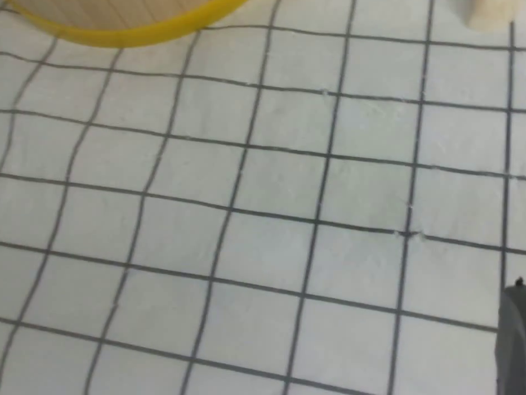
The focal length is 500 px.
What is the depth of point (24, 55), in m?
0.330
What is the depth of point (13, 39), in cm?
33.5
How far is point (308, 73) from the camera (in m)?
0.304
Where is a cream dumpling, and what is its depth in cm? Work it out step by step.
Pixel: (493, 9)
Endpoints: (471, 12), (519, 12)
Span in the image = 519 - 471 = 48 px
Physical span ≈ 2.8 cm
Distance from the camera = focal length · physical span / span in the image = 500 · 2.8 / 48 = 29.2 cm
